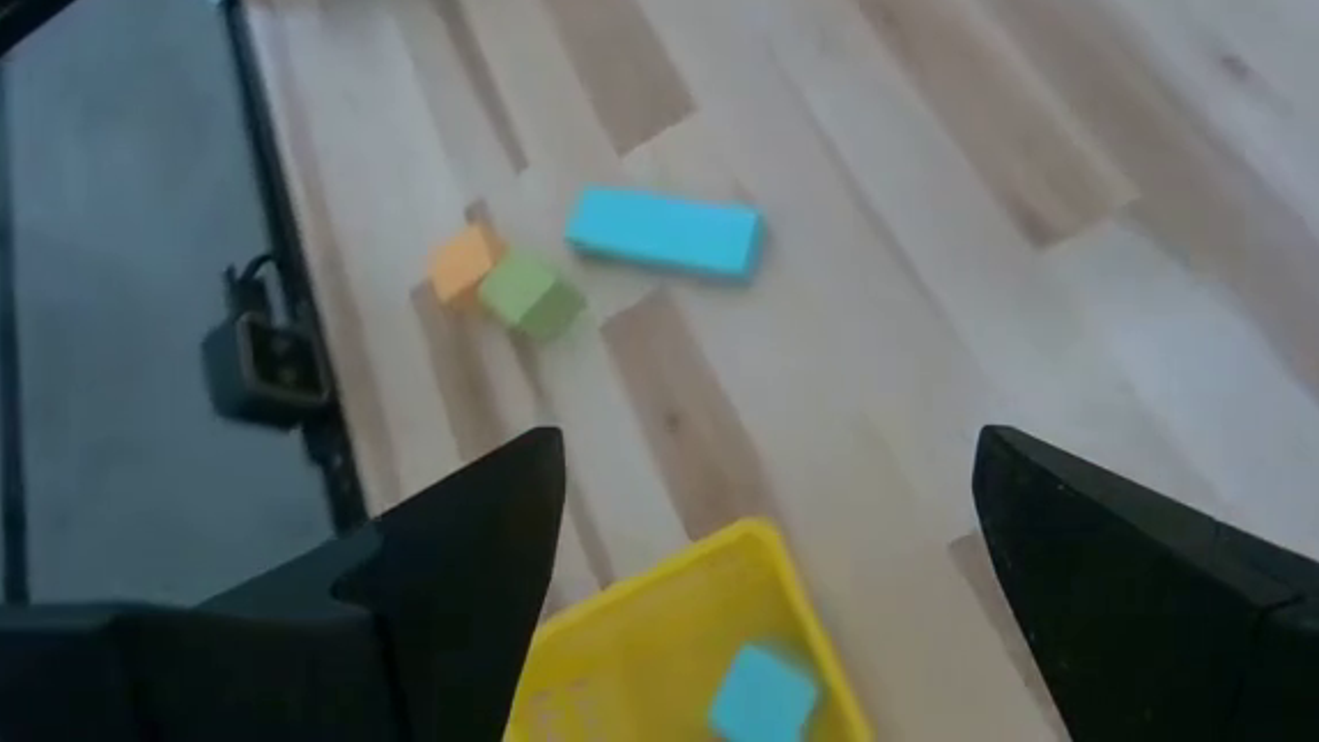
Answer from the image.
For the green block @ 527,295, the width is 1.6 in.
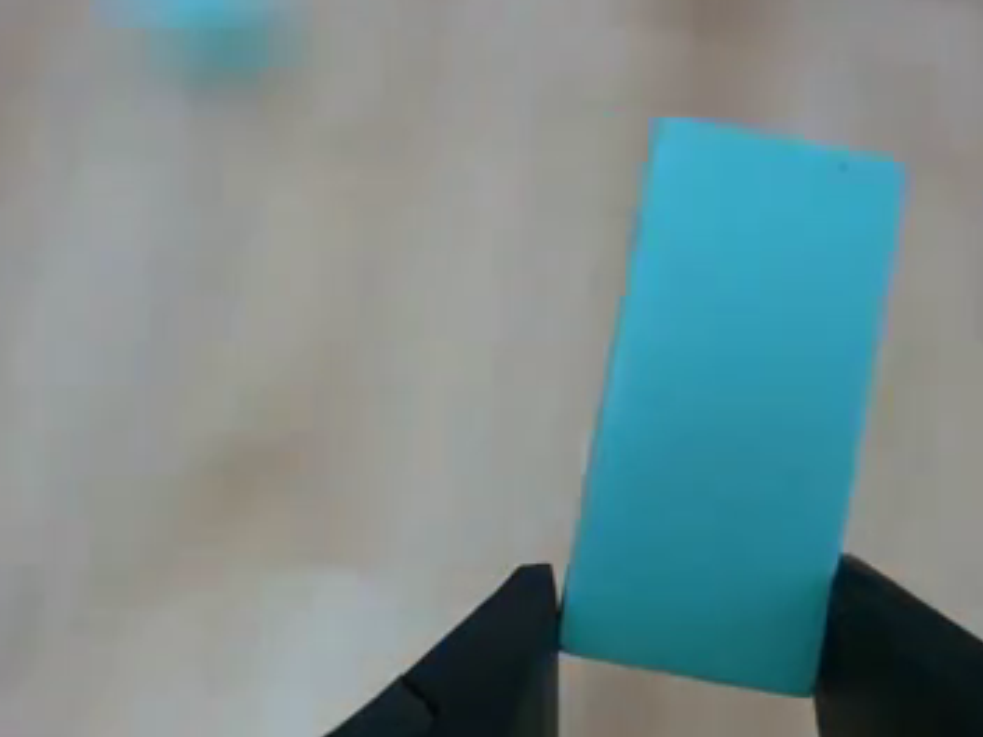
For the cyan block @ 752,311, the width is 1.1 in.
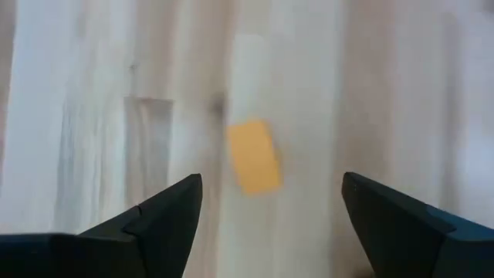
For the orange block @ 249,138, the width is 1.3 in.
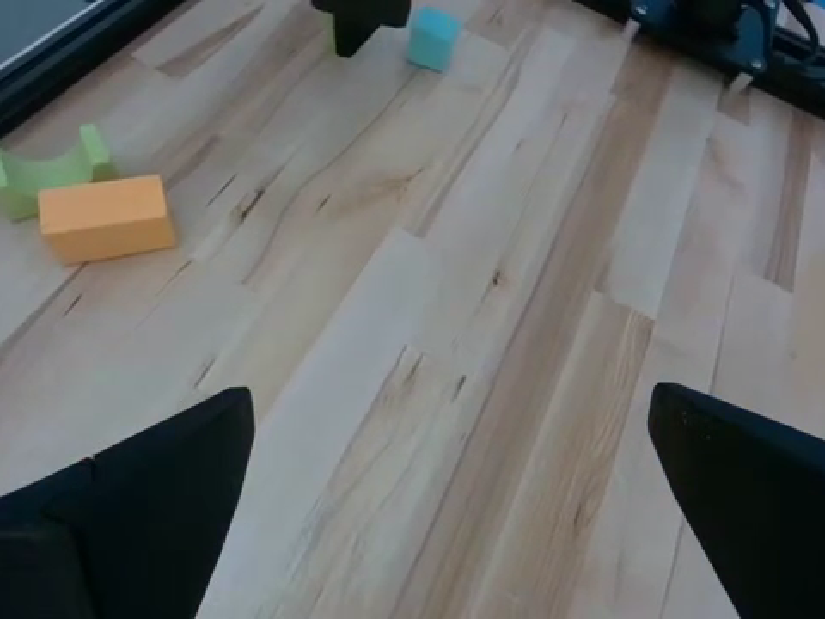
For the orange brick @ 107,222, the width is 1.5 in.
